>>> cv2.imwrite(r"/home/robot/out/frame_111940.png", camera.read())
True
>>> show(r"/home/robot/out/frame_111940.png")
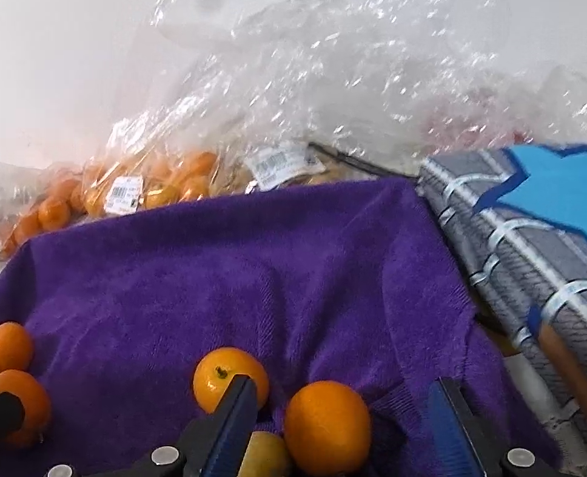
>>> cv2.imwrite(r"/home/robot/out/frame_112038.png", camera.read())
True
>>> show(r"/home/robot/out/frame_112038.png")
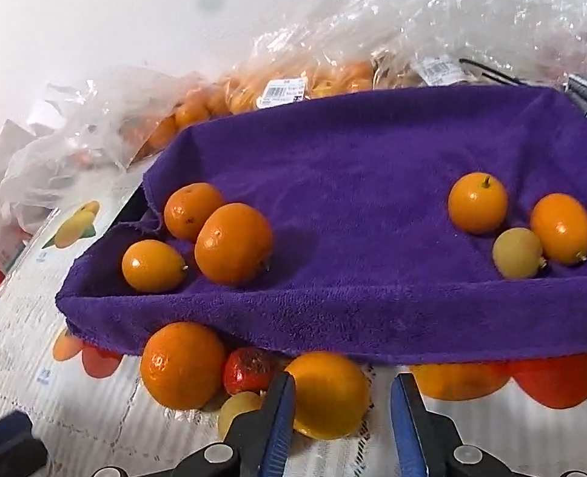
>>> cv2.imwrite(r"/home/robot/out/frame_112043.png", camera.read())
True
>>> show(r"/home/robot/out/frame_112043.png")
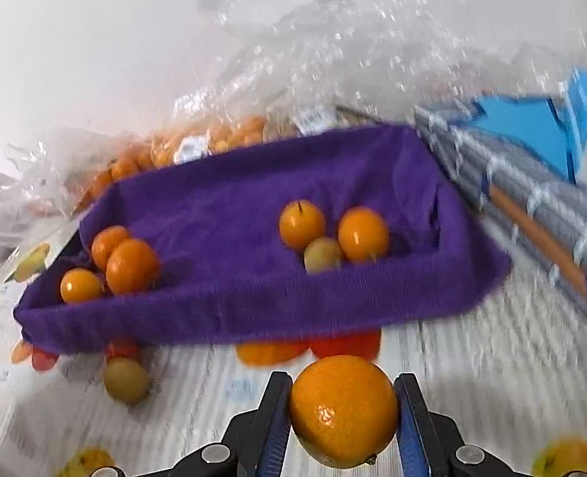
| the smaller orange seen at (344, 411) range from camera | 10 centimetres |
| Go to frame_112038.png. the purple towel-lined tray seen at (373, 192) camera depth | 23 centimetres |
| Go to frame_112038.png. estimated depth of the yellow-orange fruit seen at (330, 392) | 12 centimetres |
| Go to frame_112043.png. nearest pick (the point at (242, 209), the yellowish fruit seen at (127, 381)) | the yellowish fruit seen at (127, 381) |
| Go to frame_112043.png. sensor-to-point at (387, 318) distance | 19 centimetres |
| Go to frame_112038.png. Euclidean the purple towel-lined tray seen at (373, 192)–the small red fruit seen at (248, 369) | 14 centimetres |
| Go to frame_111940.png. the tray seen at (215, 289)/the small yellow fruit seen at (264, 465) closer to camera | the small yellow fruit |
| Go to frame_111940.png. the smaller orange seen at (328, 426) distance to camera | 11 centimetres |
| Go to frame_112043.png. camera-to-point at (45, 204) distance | 43 centimetres |
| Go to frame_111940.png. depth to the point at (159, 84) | 37 centimetres |
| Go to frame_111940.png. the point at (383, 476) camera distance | 11 centimetres |
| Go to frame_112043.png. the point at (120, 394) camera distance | 18 centimetres |
